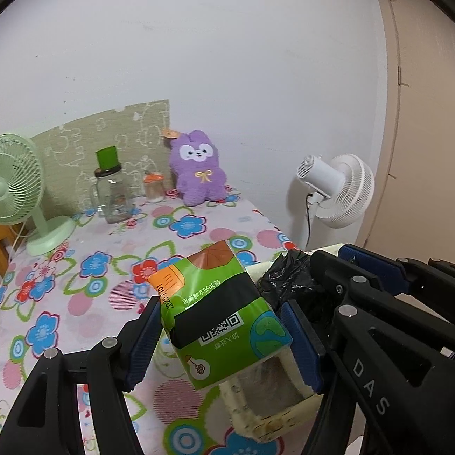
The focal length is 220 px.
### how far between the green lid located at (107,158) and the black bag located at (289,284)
It's about 47.4 cm.

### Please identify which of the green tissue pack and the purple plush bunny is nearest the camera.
The green tissue pack is nearer.

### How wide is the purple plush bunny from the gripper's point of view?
roughly 11.7 cm

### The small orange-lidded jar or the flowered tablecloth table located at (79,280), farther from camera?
The small orange-lidded jar, I'd say.

